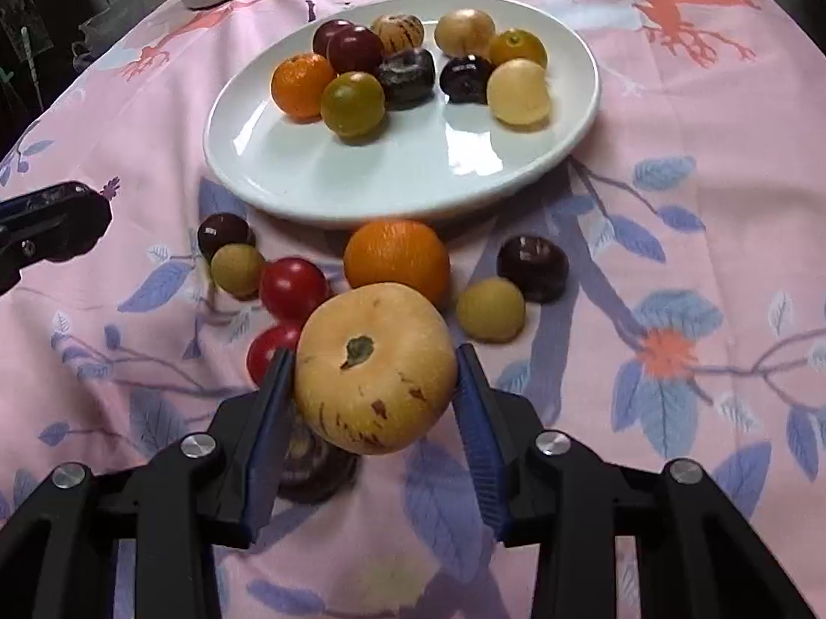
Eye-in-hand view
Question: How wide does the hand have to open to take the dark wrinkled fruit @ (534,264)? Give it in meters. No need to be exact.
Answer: 0.02 m

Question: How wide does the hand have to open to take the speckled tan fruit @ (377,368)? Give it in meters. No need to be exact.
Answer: 0.04 m

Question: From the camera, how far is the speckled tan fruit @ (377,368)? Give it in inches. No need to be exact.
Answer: 4 in

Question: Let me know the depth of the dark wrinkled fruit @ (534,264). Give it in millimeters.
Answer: 182 mm

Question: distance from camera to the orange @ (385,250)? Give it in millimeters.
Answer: 181 mm

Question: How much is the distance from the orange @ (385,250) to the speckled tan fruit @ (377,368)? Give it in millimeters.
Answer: 83 mm

